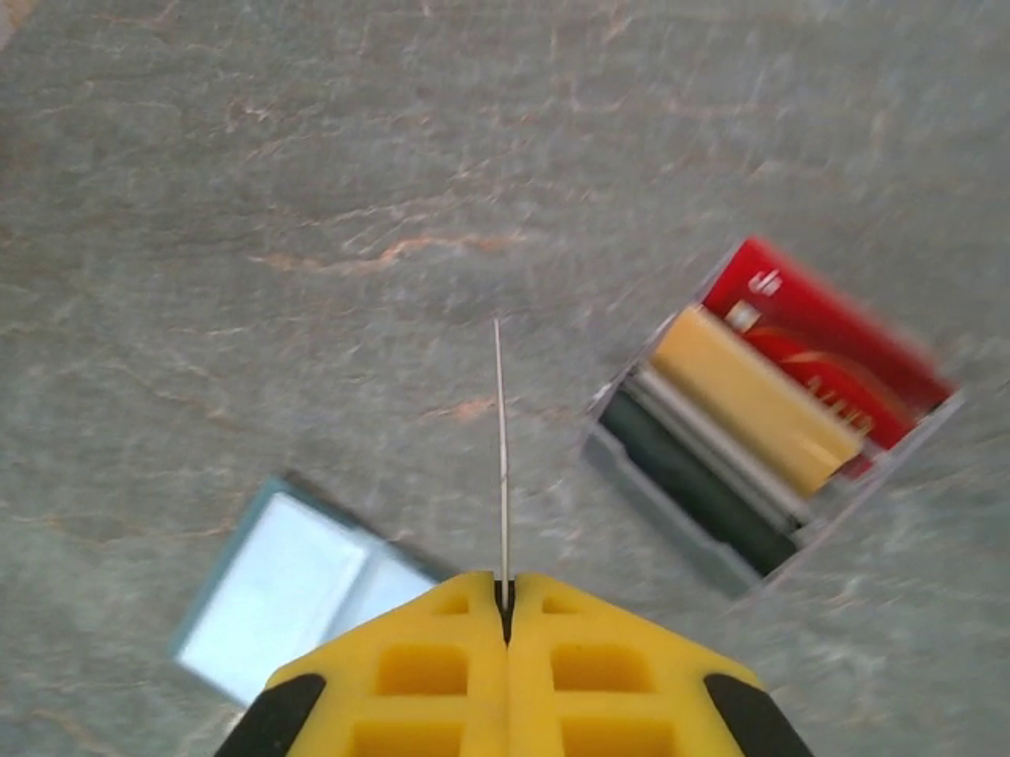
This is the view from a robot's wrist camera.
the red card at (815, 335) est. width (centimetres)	3.6
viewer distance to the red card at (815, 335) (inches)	9.6
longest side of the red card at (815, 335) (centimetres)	9.2
